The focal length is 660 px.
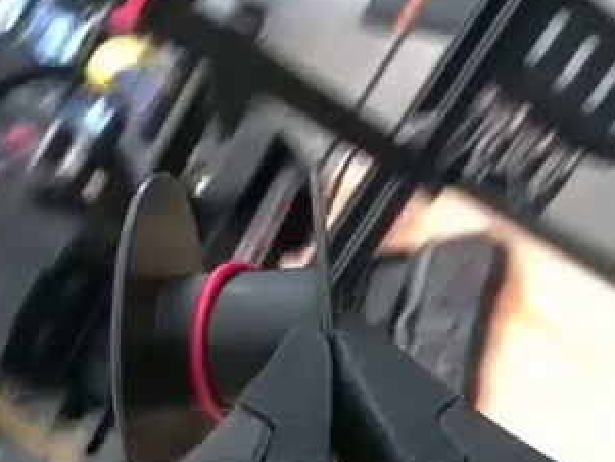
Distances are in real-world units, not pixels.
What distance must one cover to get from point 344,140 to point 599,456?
346 mm

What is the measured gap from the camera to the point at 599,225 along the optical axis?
1426 millimetres

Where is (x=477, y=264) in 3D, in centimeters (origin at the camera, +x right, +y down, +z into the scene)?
(12.9, 2.6, 51.7)

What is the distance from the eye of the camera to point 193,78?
1.01 m

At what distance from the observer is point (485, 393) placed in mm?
474

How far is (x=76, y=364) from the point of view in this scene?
198 mm

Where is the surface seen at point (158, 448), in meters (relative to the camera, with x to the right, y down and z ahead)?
(-0.027, 0.040, 0.119)

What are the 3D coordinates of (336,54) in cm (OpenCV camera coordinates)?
(12.8, -82.2, 309.5)

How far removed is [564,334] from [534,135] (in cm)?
30.6

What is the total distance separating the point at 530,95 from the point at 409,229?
0.17m

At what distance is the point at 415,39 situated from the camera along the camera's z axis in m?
2.48

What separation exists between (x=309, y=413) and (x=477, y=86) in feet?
2.03

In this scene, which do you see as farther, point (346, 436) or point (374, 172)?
point (374, 172)

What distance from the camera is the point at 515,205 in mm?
536

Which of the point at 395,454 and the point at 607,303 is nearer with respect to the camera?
the point at 395,454

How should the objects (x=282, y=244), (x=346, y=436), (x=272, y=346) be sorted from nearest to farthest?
1. (x=346, y=436)
2. (x=272, y=346)
3. (x=282, y=244)

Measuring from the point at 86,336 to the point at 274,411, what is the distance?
0.474 ft

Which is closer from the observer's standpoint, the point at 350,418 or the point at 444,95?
the point at 350,418

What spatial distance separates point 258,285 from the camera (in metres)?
0.12

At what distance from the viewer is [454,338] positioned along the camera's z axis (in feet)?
1.63

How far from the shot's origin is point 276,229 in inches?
9.53

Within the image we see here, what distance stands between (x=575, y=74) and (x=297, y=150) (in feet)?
1.67

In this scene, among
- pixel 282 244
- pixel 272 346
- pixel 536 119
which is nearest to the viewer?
pixel 272 346
